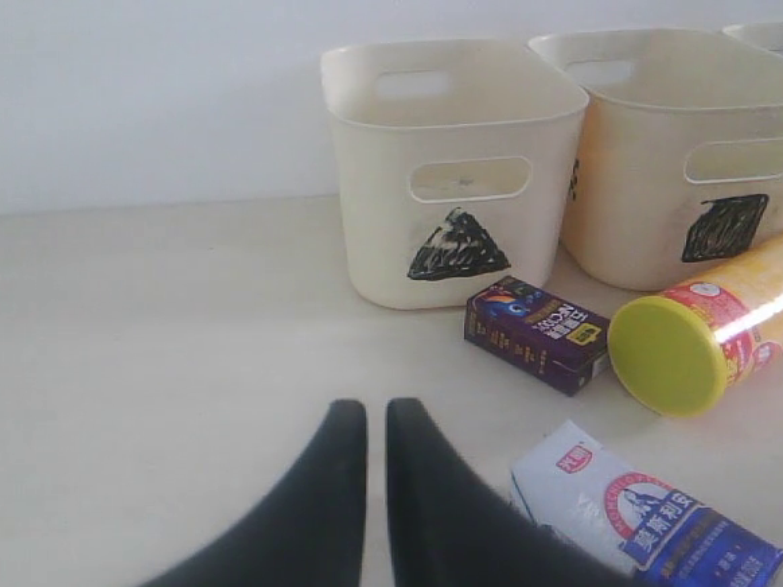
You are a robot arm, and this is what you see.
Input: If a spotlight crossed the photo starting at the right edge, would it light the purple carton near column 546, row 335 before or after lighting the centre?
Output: before
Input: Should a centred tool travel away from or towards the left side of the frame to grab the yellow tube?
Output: away from
